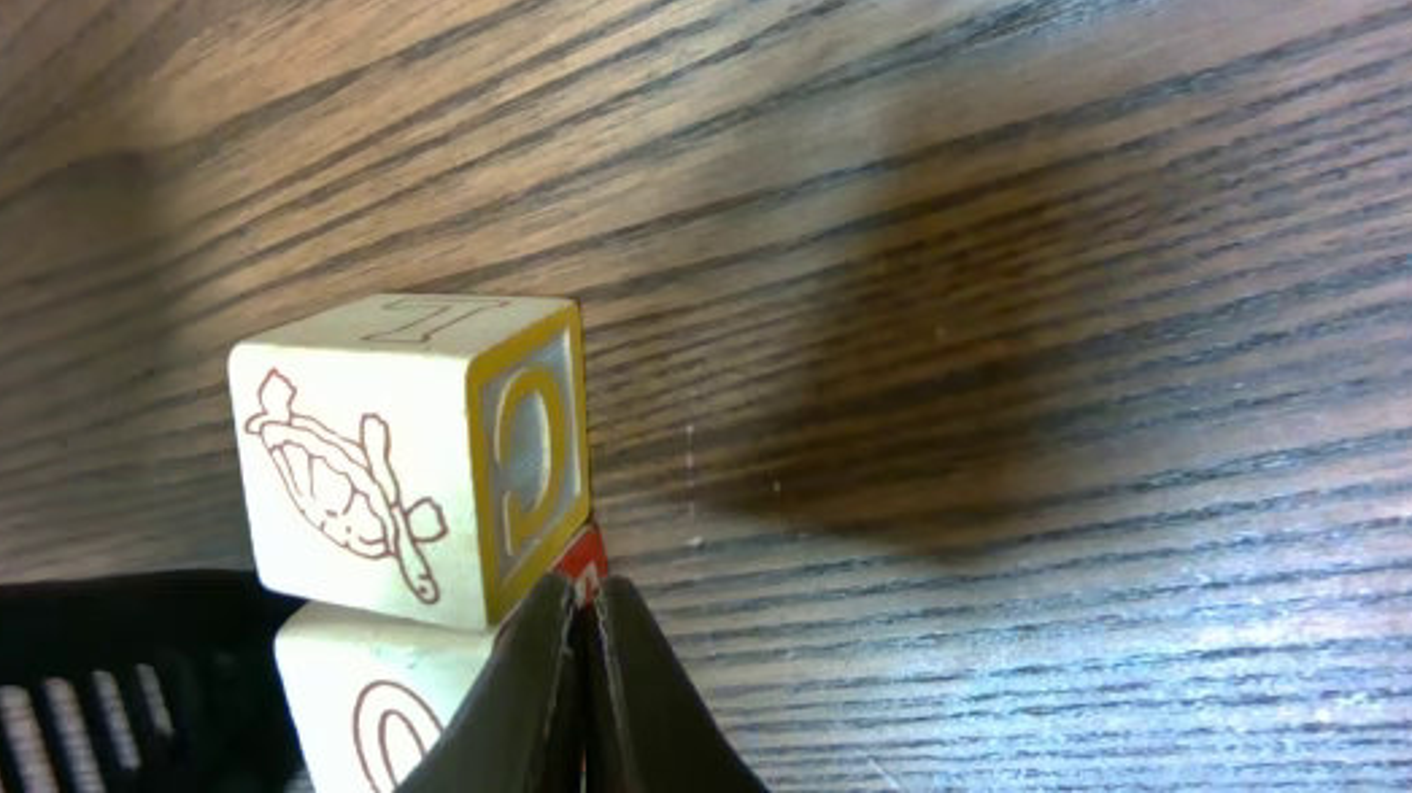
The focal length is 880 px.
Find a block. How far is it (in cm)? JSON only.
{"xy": [409, 397], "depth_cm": 8.7}
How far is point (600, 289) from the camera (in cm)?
10.9
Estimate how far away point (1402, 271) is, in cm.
7.8
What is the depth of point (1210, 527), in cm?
8.8
